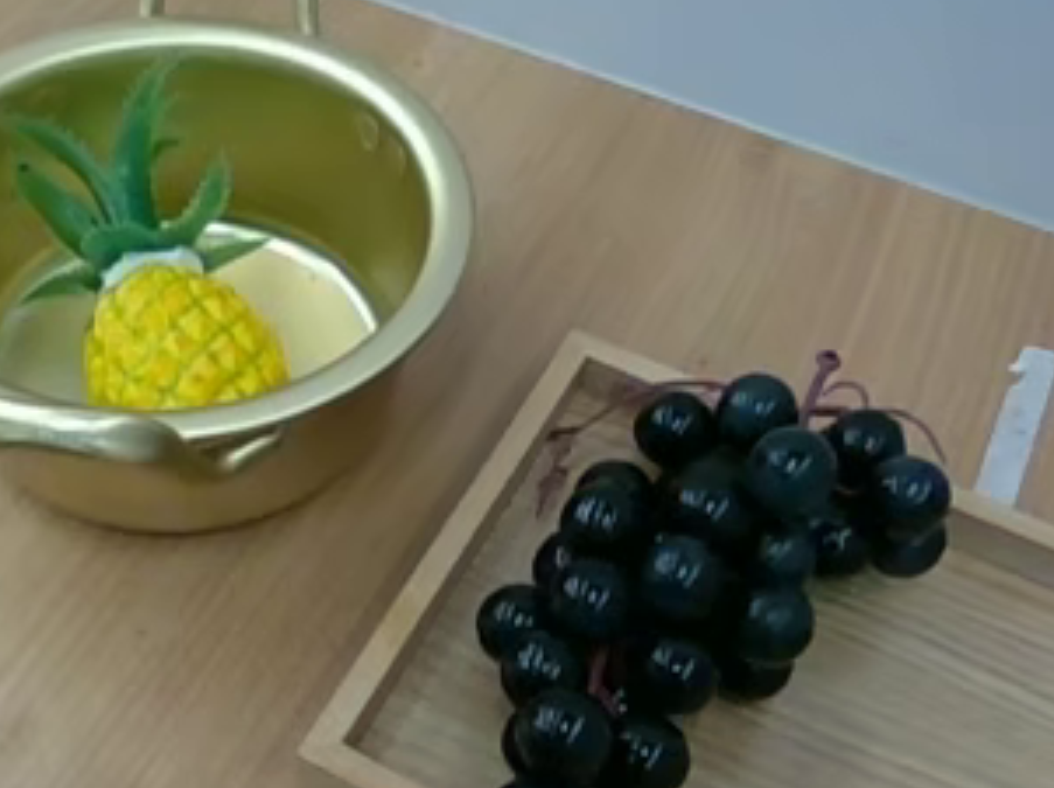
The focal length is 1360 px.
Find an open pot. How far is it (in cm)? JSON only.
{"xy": [246, 471], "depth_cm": 35.4}
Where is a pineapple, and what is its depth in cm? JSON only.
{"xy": [159, 327], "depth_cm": 35.2}
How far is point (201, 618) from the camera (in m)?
0.373
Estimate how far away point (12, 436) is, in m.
0.293
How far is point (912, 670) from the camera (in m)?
0.355
